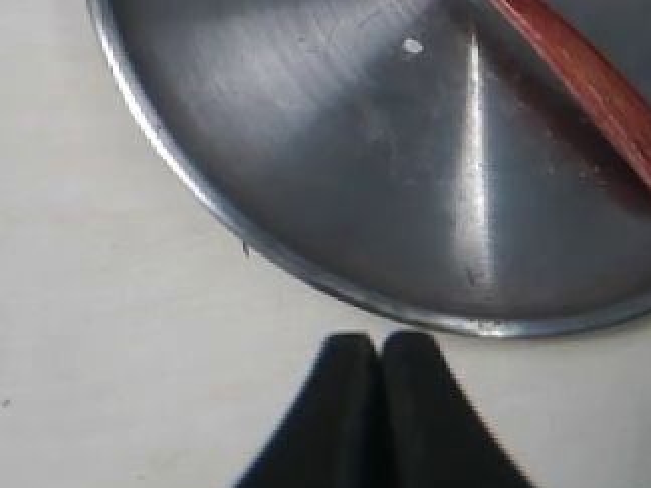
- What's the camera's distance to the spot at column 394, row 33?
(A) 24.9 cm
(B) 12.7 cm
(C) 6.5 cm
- A
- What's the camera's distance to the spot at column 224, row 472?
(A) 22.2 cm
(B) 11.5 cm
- A
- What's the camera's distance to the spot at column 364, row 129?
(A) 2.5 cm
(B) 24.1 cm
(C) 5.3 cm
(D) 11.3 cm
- B
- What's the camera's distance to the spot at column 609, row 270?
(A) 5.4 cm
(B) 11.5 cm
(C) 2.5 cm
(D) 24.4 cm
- D
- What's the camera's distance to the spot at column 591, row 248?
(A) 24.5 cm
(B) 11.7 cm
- A
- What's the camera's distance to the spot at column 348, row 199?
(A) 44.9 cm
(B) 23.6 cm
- B
